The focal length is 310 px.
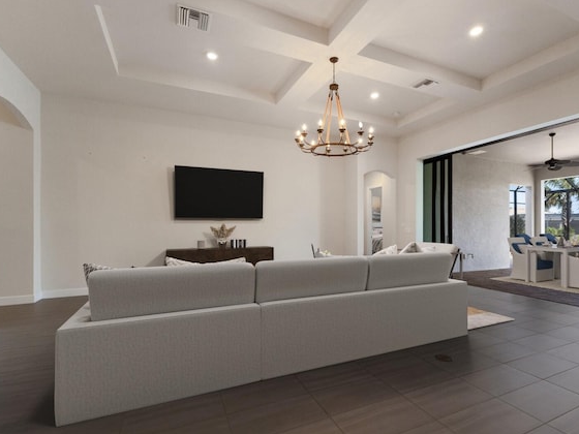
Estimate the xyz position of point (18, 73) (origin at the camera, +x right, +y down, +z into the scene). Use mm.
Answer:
(-3590, -1897, 4223)

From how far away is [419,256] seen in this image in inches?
116

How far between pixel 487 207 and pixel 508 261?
1790 mm

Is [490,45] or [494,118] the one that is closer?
[490,45]

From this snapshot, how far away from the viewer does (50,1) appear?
2.99 metres

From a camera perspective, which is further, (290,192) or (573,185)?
(573,185)

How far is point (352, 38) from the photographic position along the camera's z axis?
3.44 meters

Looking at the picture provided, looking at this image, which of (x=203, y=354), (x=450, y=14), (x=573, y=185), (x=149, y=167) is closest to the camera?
(x=203, y=354)

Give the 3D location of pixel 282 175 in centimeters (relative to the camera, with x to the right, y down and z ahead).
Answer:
(-13, -91, 667)

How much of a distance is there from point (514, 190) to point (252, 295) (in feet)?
34.7

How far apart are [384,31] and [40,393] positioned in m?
4.65

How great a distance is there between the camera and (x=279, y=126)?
6559 millimetres

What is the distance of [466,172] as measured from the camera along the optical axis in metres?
8.12

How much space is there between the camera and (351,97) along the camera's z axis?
17.9 feet

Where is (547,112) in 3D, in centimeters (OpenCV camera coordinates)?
(378, -154, 436)

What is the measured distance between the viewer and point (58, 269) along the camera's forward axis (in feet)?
16.7

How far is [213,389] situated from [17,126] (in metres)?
5.01

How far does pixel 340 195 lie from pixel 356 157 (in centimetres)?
96

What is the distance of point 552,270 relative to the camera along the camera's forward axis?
634 centimetres

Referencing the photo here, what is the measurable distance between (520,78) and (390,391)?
15.4 feet

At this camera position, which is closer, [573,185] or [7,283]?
[7,283]

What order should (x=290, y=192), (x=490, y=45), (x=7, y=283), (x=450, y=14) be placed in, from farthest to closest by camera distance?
(x=290, y=192), (x=7, y=283), (x=490, y=45), (x=450, y=14)

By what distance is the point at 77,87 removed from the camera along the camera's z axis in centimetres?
480
